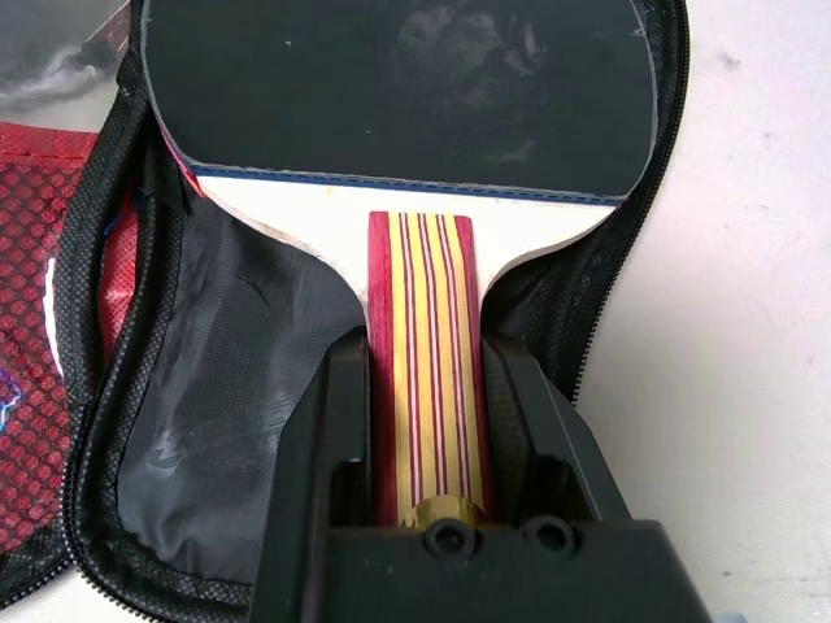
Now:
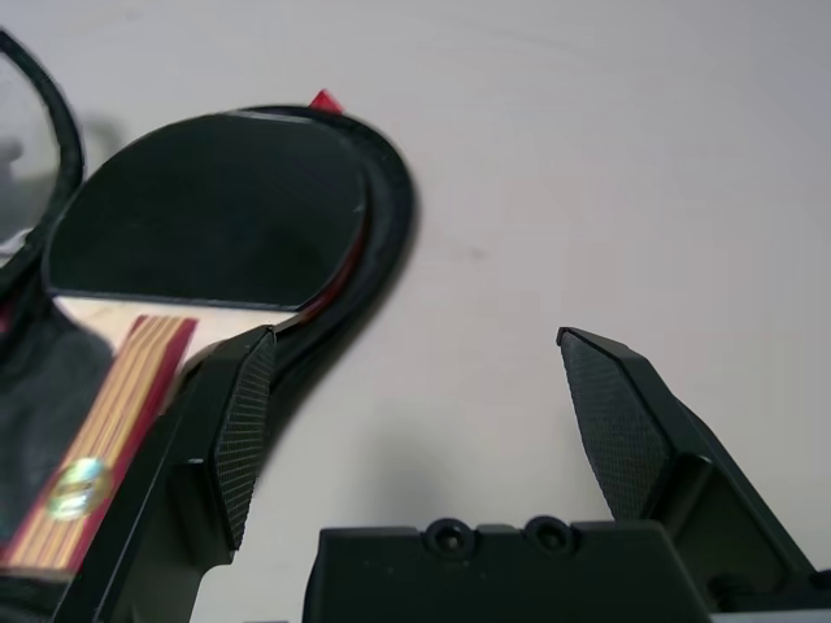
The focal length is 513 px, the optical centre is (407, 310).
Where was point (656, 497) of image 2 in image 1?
on the gripper
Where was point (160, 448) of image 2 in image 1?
on the gripper
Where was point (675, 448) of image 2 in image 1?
on the gripper
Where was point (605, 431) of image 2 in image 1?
on the gripper
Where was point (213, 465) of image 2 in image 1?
on the gripper
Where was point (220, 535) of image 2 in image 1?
on the gripper
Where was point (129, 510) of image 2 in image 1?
on the gripper
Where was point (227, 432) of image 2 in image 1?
on the gripper
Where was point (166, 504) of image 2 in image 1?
on the gripper
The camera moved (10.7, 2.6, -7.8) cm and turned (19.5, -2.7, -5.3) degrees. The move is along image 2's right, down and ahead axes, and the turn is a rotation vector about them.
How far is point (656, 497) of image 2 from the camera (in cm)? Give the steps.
Match in image 1: it moves with the camera, so can't triangulate
Estimated depth ≈ 8.8 cm
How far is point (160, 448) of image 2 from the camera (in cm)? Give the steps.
Match in image 1: it moves with the camera, so can't triangulate
Estimated depth ≈ 8.1 cm
